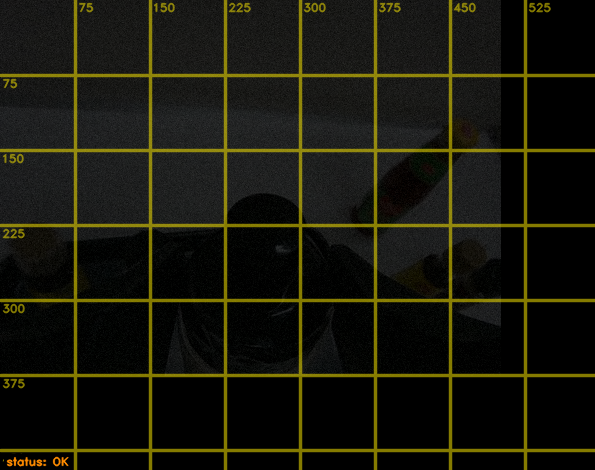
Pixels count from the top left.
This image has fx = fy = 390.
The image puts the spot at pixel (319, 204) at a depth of 507 mm.
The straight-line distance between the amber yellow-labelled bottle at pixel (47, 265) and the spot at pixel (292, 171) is 340 mm.
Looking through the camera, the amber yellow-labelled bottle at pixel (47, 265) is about 250 mm away.
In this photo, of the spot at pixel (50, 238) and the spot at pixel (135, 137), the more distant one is the spot at pixel (135, 137).
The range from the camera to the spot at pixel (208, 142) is 514 mm.
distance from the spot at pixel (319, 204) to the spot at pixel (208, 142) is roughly 168 mm
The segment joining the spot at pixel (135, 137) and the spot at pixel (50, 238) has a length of 258 mm.
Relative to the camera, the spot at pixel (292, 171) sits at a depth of 524 mm.
